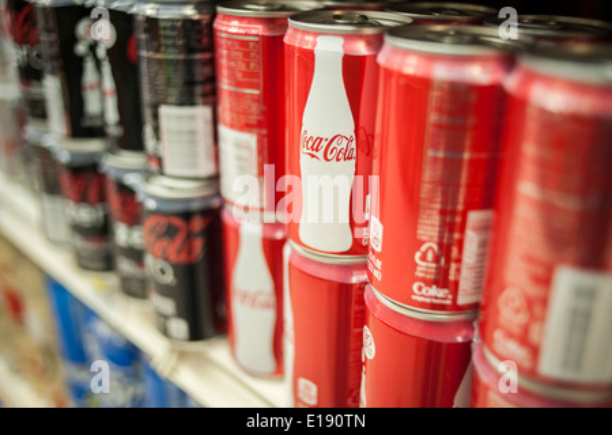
the depth at the red aluminum can near [437, 165] (metres)? Leave out the unit. -> 0.384
Check whether the distance from the camera to the silver can top near [453, 40] is below 0.62 m. (yes/no) -> Yes
What's the depth to the black can near [184, 256] (metres)? Leave out the unit. -> 0.577
